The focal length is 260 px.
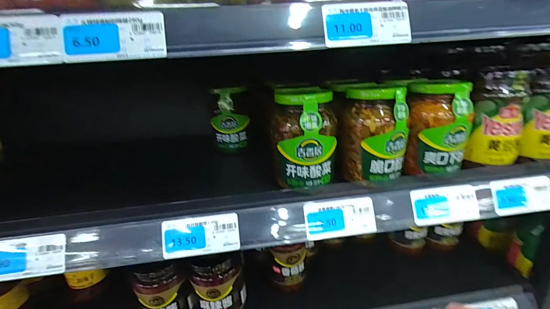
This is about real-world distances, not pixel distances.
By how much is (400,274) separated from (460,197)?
0.892 ft

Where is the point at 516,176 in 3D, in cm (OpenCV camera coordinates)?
(29.7, 2.8, 32.5)

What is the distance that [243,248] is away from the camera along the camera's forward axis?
0.284m

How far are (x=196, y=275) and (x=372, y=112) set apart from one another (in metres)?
0.309

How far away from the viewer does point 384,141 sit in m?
0.285

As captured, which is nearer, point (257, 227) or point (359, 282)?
point (257, 227)

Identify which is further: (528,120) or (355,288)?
(355,288)

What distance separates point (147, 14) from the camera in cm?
21.5

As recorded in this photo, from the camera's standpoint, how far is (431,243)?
48.1 cm

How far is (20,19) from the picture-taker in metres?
0.203

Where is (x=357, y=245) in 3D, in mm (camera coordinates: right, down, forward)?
(161, 177, 515)

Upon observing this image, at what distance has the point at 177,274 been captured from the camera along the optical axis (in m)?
0.350

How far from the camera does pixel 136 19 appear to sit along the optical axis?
21.2 cm

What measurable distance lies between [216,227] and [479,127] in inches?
13.01

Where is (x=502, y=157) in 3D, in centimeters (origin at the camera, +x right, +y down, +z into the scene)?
(27.1, 0.3, 31.5)

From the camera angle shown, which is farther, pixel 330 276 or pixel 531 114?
pixel 330 276

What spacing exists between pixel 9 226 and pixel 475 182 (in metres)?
0.521

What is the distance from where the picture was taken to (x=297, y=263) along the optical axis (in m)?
0.404

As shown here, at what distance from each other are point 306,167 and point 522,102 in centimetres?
25.6

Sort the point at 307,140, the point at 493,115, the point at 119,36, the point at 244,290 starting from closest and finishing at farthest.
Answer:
1. the point at 119,36
2. the point at 307,140
3. the point at 493,115
4. the point at 244,290

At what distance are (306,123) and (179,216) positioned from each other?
16.8cm

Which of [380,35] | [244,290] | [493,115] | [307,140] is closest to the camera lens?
[380,35]

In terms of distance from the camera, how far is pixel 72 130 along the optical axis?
441 mm
